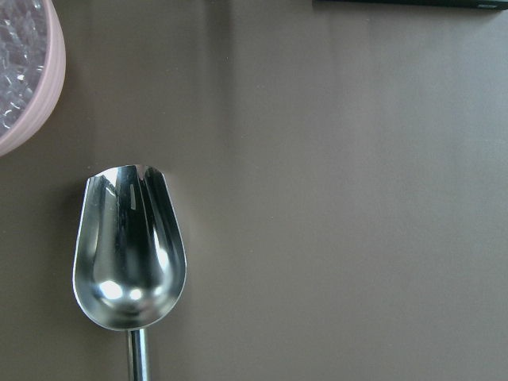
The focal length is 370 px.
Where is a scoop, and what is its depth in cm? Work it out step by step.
Position in the image: (129, 259)
Opposite edges: (74, 265), (184, 278)
Span in the image = √((184 - 74)² + (278 - 265)²) = 111 px
Real span ≈ 9.6 cm
Depth = focal length × real span / span in the image = 370 × 9.6 / 111 = 32.0 cm
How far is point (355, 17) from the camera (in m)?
0.371
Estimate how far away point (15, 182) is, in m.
0.347
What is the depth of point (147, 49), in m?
0.356
